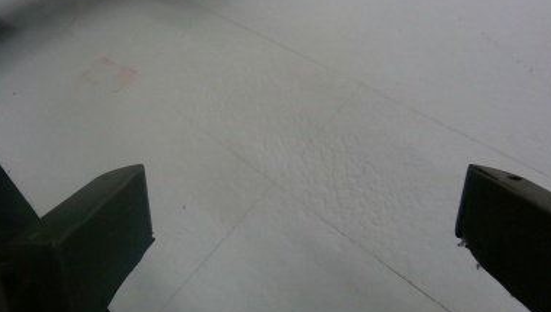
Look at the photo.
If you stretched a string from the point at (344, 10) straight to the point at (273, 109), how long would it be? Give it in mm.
110 millimeters
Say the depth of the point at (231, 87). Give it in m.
0.231 meters
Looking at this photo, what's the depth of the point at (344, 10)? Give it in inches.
10.0 inches
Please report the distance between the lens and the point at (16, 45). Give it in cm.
28.9 centimeters
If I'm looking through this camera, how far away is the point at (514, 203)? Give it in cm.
7.3 centimeters
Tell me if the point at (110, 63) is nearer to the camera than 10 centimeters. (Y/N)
N
